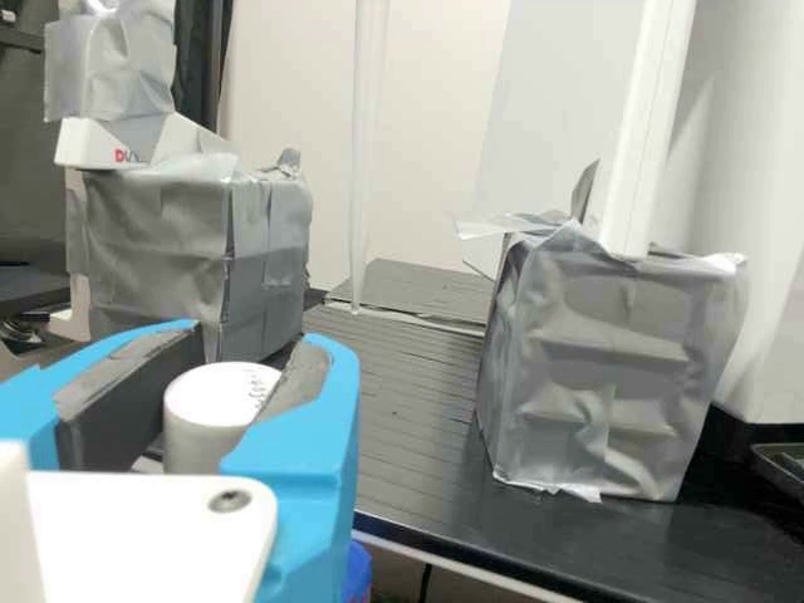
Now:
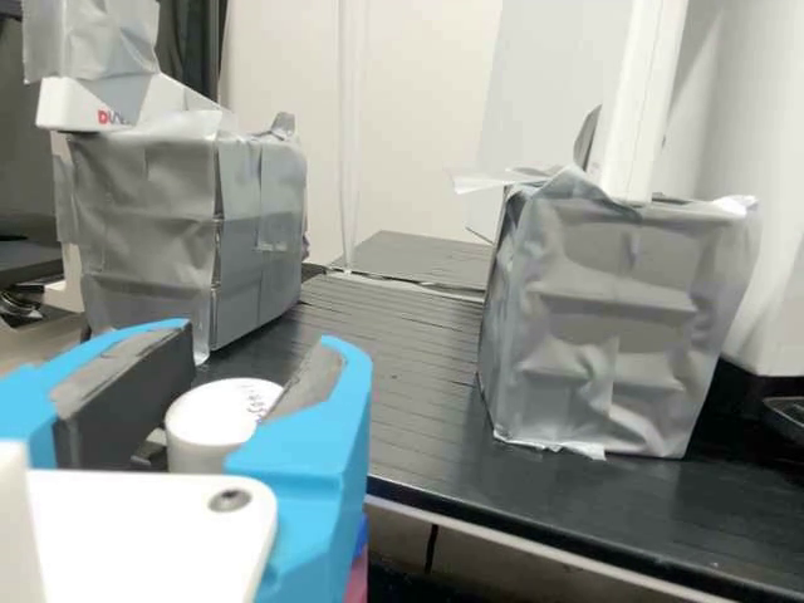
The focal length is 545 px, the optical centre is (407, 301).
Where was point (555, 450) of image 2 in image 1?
[553, 492]
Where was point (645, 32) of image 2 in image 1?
[642, 100]
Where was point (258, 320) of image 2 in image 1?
[261, 353]
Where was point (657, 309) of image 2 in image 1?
[651, 358]
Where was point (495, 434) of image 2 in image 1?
[494, 474]
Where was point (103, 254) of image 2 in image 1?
[113, 287]
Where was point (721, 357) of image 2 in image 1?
[712, 404]
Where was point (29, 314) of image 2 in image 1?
[29, 339]
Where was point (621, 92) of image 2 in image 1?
[619, 155]
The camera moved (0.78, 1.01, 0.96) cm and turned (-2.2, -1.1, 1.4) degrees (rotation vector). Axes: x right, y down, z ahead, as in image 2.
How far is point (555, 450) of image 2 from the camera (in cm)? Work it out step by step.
Same point in image 1: (553, 492)
Lens distortion: small
Corrected for the turn = (553, 492) rotated by (2.2, 1.1, -1.4) degrees = (567, 466)
Shift in y = 466 − 450 = 16 px
Pixels from centre = 466 − 301 = 165 px
Depth = (focal length × move down − pixels from centre × move ahead) ÷ shift = (545 × 1.01 − 165 × 0.96) ÷ 16 = (550.45 − 158.4) ÷ 16 = 392.05 ÷ 16 = 24.5 cm
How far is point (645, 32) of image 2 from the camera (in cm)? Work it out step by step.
Same point in image 1: (642, 100)
Lens distortion: small
Corrected for the turn = (642, 100) rotated by (2.2, 1.1, -1.4) degrees = (653, 68)
Shift in y = 68 − 32 = 36 px
Pixels from centre = 68 − 301 = -233 px
Depth = (focal length × move down − pixels from centre × move ahead) ÷ shift = (545 × 1.01 − (-233) × 0.96) ÷ 36 = (550.45 − (-223.68)) ÷ 36 = 774.13 ÷ 36 = 21.5 cm
